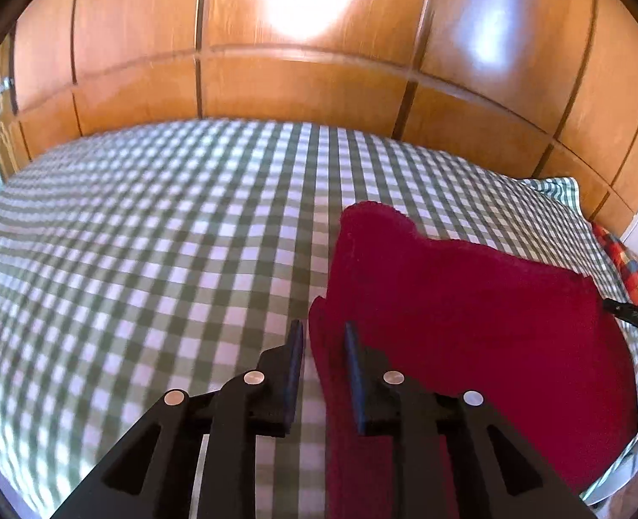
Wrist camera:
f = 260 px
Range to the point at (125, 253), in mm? Roughly 198 mm
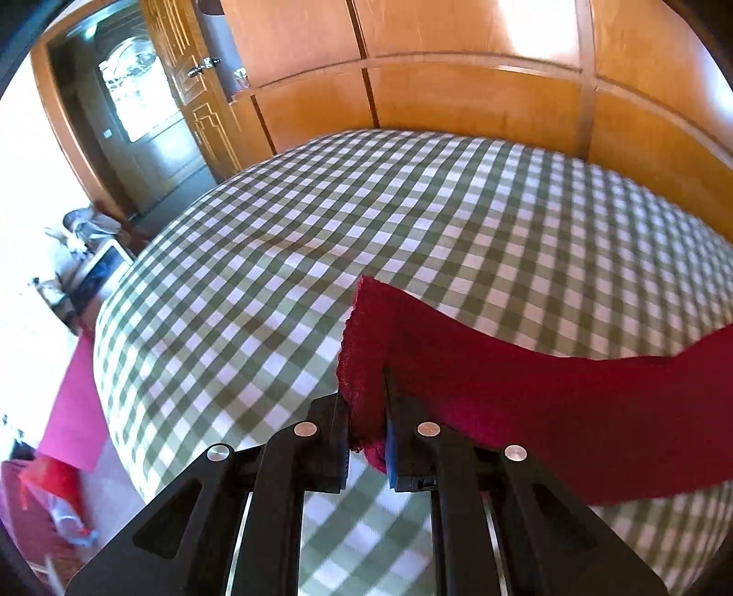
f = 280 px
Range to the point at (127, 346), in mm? Roughly 246 mm
